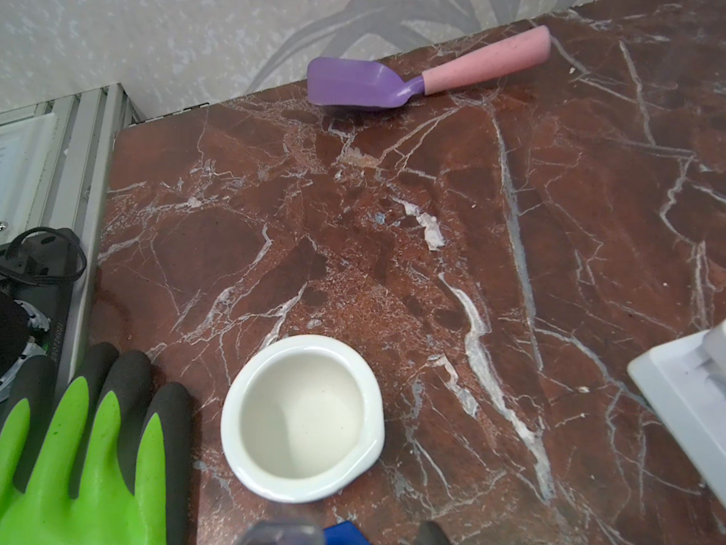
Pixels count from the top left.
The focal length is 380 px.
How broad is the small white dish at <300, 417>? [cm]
The small white dish at <300, 417> is roughly 7.1 cm across.
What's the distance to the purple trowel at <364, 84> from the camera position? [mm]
The estimated depth of the purple trowel at <364, 84> from the camera is 328 mm.
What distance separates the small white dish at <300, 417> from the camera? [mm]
The small white dish at <300, 417> has a depth from the camera of 197 mm.
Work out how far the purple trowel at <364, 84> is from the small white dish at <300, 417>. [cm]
The estimated distance from the small white dish at <300, 417> to the purple trowel at <364, 84> is 27.4 cm.
